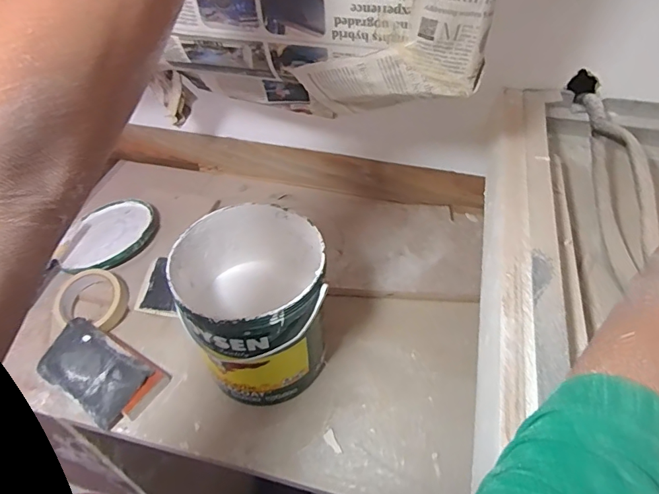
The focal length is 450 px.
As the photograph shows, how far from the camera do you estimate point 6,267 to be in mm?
191

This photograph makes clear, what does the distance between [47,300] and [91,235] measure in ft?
0.418

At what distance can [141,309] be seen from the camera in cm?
64.6

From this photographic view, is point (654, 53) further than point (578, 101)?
No

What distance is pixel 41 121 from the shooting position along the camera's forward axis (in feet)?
0.652

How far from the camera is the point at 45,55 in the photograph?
7.64 inches

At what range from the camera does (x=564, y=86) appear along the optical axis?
23.96 inches

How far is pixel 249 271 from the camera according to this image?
1.992 feet

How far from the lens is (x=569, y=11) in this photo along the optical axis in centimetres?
55.7

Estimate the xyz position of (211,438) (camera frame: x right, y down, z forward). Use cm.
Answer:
(-14.3, 23.2, 54.6)

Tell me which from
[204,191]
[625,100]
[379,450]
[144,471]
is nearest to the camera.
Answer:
[379,450]

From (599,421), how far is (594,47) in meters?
0.542

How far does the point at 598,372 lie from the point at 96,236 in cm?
72.7

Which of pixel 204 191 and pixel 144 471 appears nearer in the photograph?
pixel 144 471

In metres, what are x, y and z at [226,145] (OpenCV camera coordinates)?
(-0.186, -0.184, 0.818)

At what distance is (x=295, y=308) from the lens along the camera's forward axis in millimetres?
453

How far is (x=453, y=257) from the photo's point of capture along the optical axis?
71.0 cm

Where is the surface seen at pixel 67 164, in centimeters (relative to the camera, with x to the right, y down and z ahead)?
(-12.5, -4.0, 21.6)

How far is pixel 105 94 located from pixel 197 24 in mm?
223

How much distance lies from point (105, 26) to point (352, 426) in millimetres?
495

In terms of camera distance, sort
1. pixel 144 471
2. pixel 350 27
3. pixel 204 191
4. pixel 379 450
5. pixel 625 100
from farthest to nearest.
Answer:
pixel 204 191 → pixel 144 471 → pixel 625 100 → pixel 379 450 → pixel 350 27

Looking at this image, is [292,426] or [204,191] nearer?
[292,426]

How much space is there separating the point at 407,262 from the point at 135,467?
54.0 centimetres
